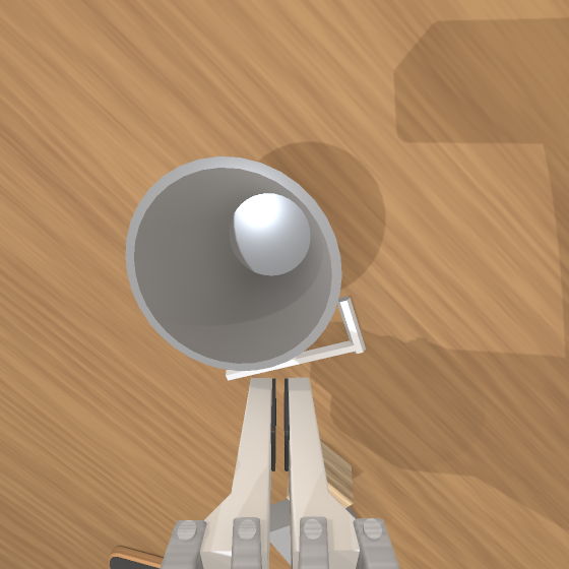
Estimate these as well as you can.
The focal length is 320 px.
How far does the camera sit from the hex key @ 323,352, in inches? Looks like 7.3in.
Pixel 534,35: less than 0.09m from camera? No.
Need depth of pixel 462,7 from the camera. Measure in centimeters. It's roughly 13.3cm from the lens.
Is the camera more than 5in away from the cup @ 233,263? Yes.
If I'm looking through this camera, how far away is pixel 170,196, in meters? The camera is 0.104m from pixel 170,196.
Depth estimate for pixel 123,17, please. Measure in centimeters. The depth is 15.0cm.
